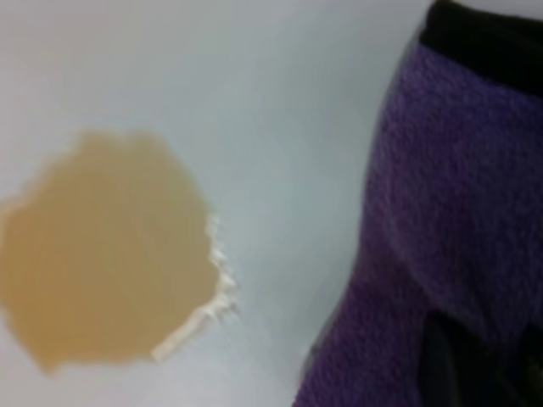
which one is more distant the purple rag located at (458, 220) or the surface at (98, 69)
surface at (98, 69)
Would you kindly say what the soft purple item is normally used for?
It is normally used for wiping or drying things.
How far is the surface at (129, 272) from me, looking through this camera in cm?
15.6
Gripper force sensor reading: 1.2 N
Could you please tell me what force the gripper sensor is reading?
The gripper force sensor is reading 1.2 N.
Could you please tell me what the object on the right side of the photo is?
A cloth or towel
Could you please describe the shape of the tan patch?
Roughly round, with uneven edges
